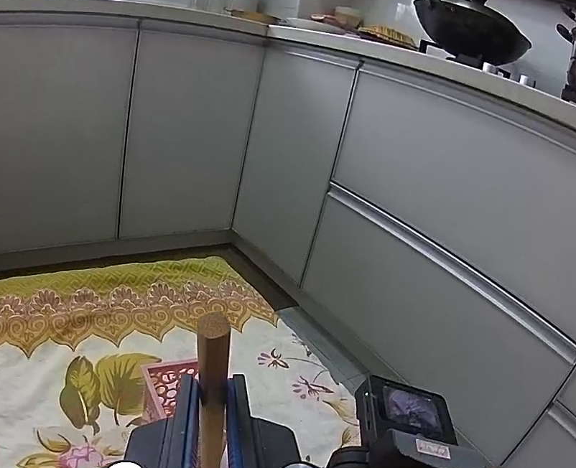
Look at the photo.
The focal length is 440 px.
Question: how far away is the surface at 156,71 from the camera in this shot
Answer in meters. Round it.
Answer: 1.12 meters

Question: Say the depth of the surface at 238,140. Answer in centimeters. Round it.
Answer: 139 centimeters

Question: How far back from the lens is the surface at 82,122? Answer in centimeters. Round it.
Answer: 105 centimeters

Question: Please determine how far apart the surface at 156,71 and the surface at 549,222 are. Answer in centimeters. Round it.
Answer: 101 centimeters

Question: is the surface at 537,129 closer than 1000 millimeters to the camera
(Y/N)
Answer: Y

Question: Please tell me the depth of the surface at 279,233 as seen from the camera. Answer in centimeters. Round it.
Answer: 133 centimeters

